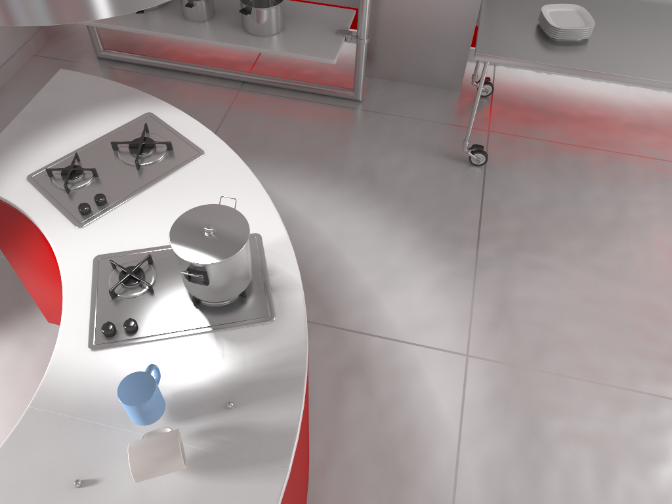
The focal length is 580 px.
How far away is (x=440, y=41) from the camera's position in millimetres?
3361

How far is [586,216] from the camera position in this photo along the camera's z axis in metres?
2.95

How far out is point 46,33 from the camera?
377cm

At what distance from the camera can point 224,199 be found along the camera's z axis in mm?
1729

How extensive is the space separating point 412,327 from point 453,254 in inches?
18.2

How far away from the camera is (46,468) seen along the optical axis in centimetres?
122

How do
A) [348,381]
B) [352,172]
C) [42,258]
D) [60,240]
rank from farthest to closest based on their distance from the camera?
1. [352,172]
2. [348,381]
3. [42,258]
4. [60,240]

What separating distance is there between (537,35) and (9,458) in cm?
266

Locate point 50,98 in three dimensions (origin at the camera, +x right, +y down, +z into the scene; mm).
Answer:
(-984, -527, 2003)

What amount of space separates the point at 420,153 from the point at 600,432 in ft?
5.46

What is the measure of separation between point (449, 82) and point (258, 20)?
1211 mm

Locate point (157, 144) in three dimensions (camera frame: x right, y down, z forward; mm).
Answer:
(-570, -342, 1854)

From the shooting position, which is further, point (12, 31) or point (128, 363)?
point (12, 31)

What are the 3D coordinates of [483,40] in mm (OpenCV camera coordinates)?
(685, -980, 2696)

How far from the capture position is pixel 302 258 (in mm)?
2718

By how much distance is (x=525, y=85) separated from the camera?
12.0 ft

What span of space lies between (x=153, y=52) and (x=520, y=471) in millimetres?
3220

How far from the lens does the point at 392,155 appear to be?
10.5ft

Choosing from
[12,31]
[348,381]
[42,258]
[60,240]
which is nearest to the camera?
[60,240]

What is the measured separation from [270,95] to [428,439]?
223cm

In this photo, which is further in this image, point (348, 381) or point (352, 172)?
point (352, 172)

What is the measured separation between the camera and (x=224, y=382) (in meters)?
1.36

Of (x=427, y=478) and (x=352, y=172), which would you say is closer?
(x=427, y=478)
